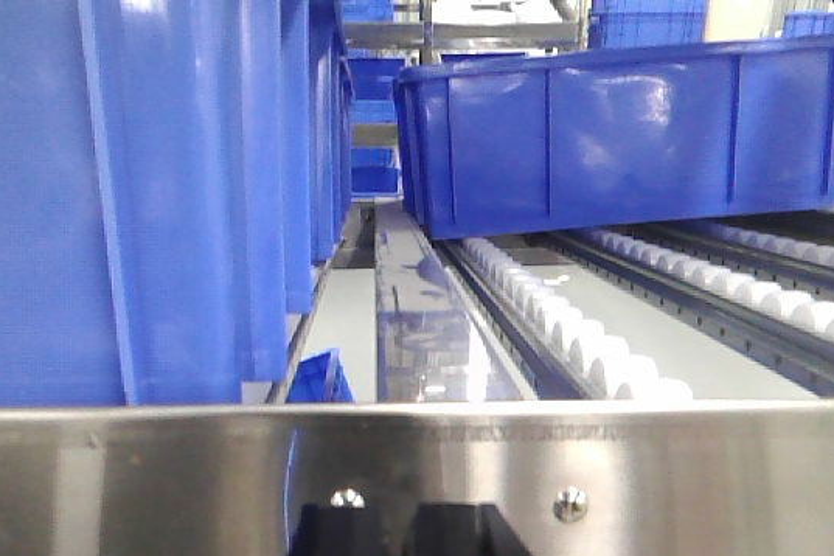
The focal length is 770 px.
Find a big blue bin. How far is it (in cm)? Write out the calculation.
Location: (659, 132)
Opposite edges: (624, 50), (638, 222)
Size in the image = √((638 − 624)² + (222 − 50)²) = 173 px
Real size ≈ 16.8 cm
Distance = focal length × real size ÷ size in the image = 770 × 16.8 ÷ 173 = 74.8 cm
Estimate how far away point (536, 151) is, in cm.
76.7
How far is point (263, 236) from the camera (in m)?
0.237
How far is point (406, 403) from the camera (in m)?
0.206
